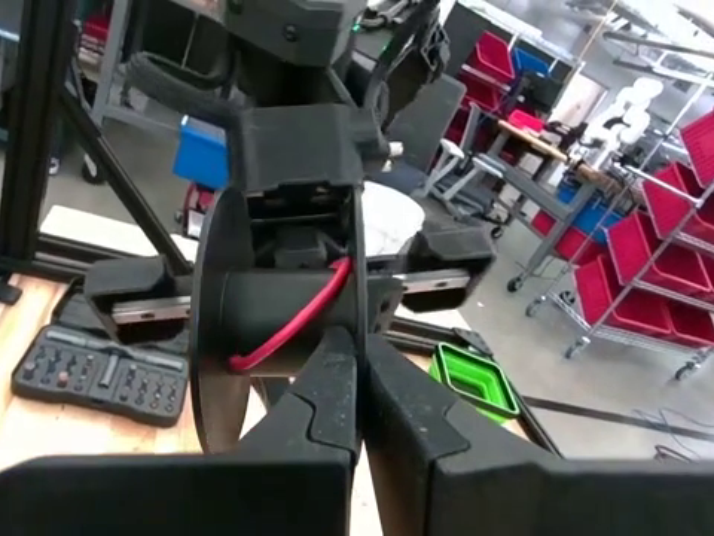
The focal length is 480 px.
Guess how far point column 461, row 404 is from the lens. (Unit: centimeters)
Somewhere near 7.4 cm.
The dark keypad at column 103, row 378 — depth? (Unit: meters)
Somewhere near 0.449 m.
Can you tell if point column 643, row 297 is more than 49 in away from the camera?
Yes.
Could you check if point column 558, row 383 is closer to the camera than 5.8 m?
Yes.
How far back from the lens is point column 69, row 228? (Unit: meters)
0.648 m, roughly.
